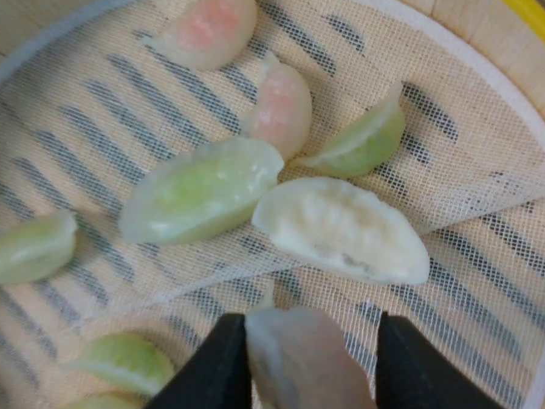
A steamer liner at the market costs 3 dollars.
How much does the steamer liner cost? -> 3 dollars
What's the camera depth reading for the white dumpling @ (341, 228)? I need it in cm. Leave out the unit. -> 19.0
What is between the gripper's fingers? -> A pale dumpling-shaped piece
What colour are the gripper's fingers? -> Black
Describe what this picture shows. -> Several dumpling-shaped pieces lie on a mesh cloth in a round container, with a robot gripper reaching in from the bottom edge.
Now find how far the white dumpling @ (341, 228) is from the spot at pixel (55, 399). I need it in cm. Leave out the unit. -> 12.2
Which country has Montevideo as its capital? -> Montevideo is the capital of Uruguay.
